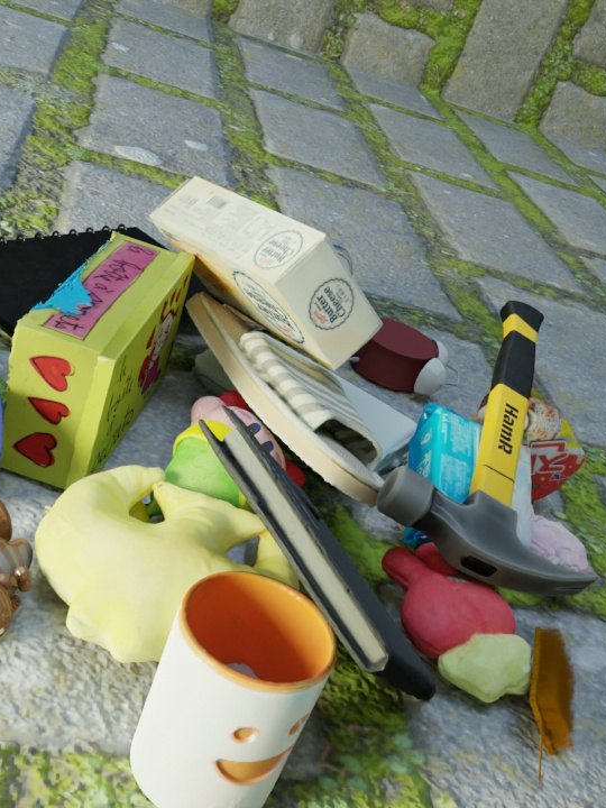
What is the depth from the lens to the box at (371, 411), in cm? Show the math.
Edges: (201, 352), (407, 449)
Physical size across the view: about 20.1 cm
Size in the image = sqrt((407 - 201)^2 + (449 - 352)^2) = 228 px
Focal length: about 1030 px
Depth = focal length * physical size / size in the image = 1030 * 20.1 / 228 = 90.8 cm
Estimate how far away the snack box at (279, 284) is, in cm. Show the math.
Edges: (166, 198), (374, 334)
Physical size across the view: about 20.5 cm
Size in the image = sqrt((374 - 166)^2 + (334 - 198)^2) = 249 px
Depth = focal length * physical size / size in the image = 1030 * 20.5 / 249 = 84.8 cm
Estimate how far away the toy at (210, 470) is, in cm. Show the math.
Edges: (220, 398), (154, 519)
Physical size across the view: about 10.0 cm
Size in the image = sqrt((220 - 154)^2 + (519 - 398)^2) = 138 px
Depth = focal length * physical size / size in the image = 1030 * 10.0 / 138 = 74.6 cm
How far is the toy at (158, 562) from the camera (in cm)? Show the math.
Edges: (66, 627), (261, 520)
Physical size across the view: about 13.7 cm
Size in the image = sqrt((261 - 66)^2 + (627 - 520)^2) = 222 px
Depth = focal length * physical size / size in the image = 1030 * 13.7 / 222 = 63.6 cm
